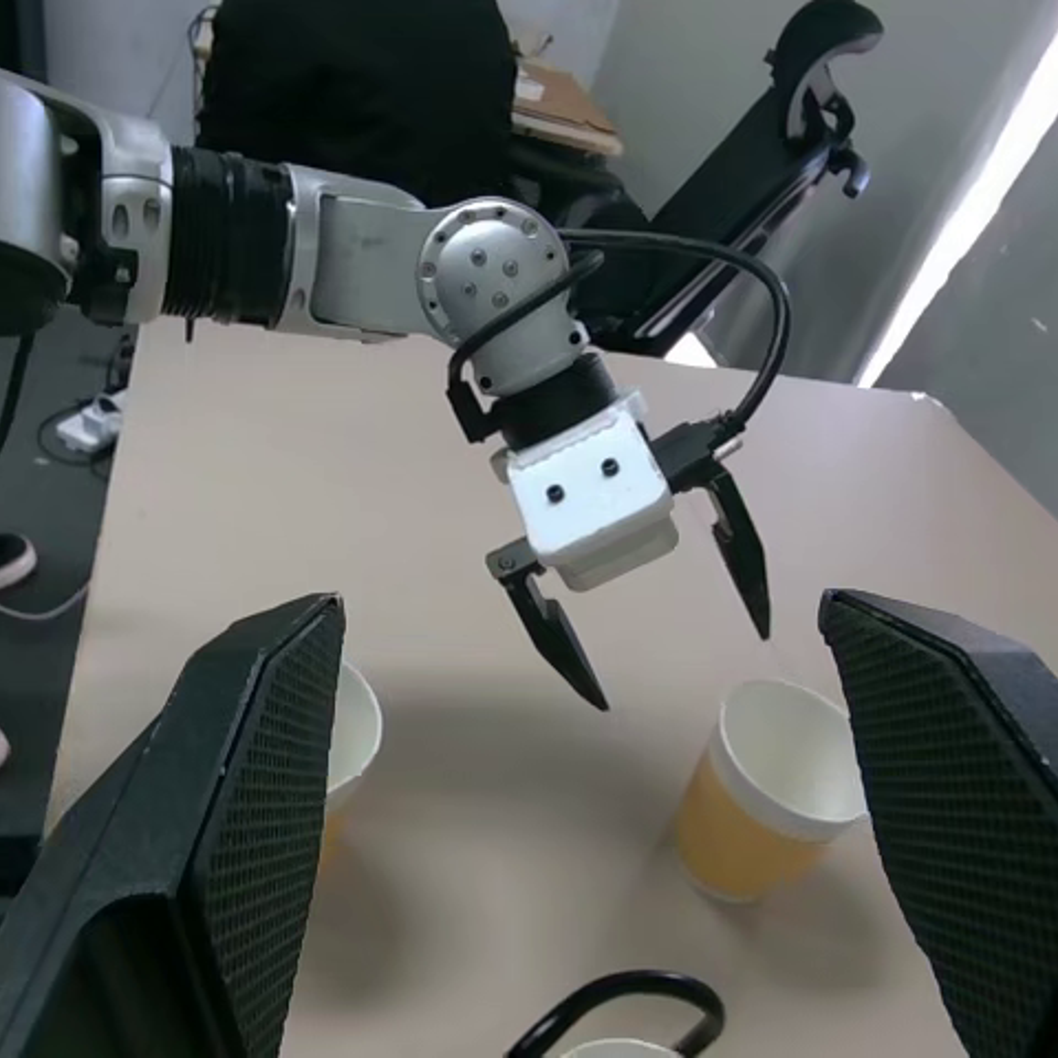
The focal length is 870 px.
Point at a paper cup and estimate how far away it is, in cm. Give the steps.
Location: (774, 732)
Opposite edges: (734, 900), (820, 697)
Size in the image = sqrt((820 - 734)**2 + (900 - 697)**2) = 220 px
Physical size ~ 10.2 cm
Distance from the camera = focal length * physical size / size in the image = 870 * 10.2 / 220 = 40.3 cm
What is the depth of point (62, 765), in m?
0.37
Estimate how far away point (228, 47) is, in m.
1.06
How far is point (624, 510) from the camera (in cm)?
27.9
